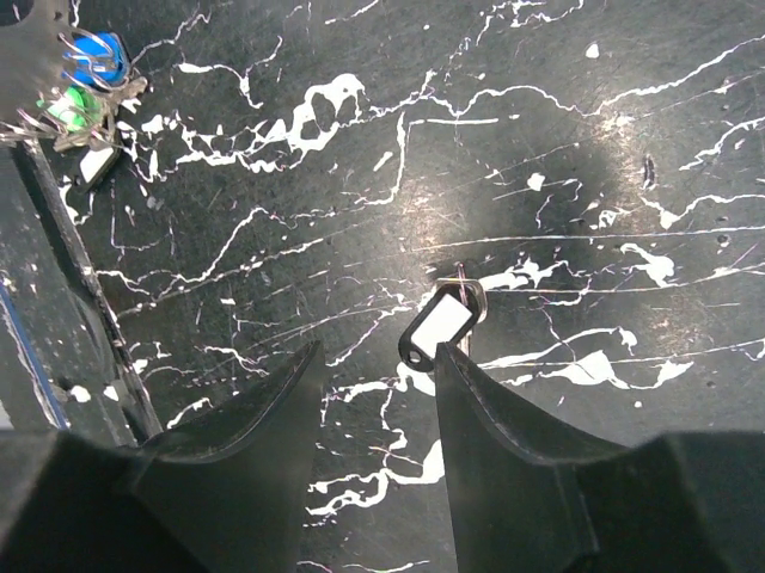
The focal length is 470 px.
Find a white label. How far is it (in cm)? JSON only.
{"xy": [447, 319], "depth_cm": 20.7}
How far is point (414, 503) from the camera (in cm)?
24.0
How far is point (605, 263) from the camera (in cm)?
18.2
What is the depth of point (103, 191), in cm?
26.8
